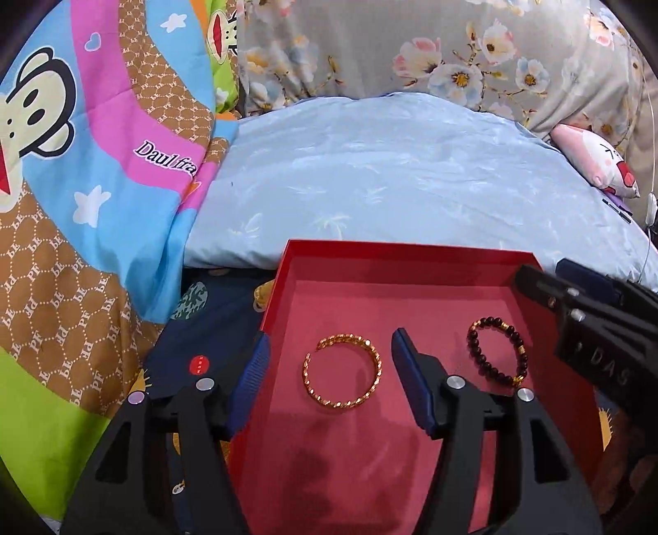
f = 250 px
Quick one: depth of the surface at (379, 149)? Estimated at 41.7 cm.
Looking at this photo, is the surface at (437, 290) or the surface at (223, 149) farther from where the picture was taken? The surface at (223, 149) lies farther out.
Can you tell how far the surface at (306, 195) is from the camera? I'd estimate 29.2 cm.
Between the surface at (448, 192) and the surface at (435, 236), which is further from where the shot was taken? The surface at (448, 192).
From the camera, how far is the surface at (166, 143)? 30.1 cm, roughly.
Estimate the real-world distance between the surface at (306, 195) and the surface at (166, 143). Somewhere around 25.2 cm.
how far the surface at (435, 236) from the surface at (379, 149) Straight line: 25.6 cm.
